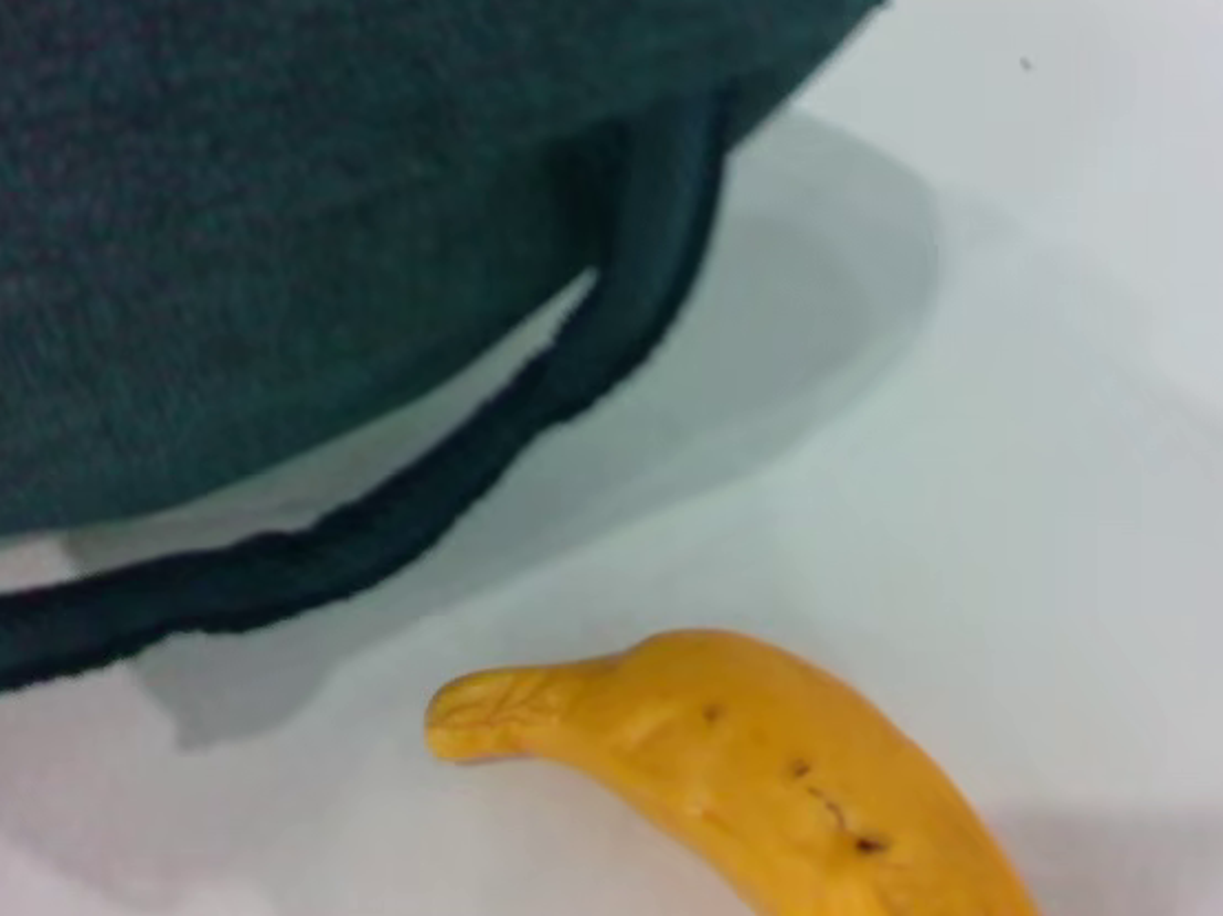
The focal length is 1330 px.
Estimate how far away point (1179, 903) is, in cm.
21.8
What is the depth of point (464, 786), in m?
0.23
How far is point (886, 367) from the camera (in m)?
0.28
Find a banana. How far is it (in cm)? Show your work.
Pixel: (756, 758)
Opposite edges: (723, 872), (835, 679)
Apparent span = sqrt((835 - 723)^2 + (872 - 679)^2) = 223 px
True span ≈ 3.3 cm
Distance = focal length * true span / apparent span = 1330 * 3.3 / 223 = 19.7 cm
